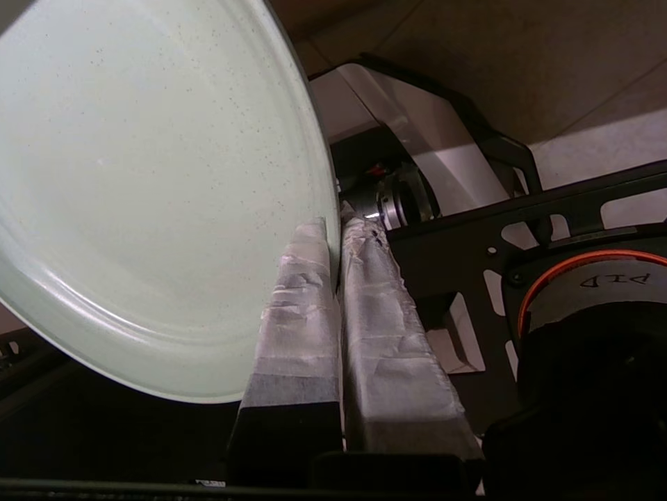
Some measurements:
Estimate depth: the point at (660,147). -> 75.7 centimetres.
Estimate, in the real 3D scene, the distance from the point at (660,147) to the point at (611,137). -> 7.9 centimetres.
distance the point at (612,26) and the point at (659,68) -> 9.1 centimetres.
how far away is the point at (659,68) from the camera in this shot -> 68.8 centimetres.
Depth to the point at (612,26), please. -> 67.8 centimetres.
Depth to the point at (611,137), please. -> 75.1 centimetres.
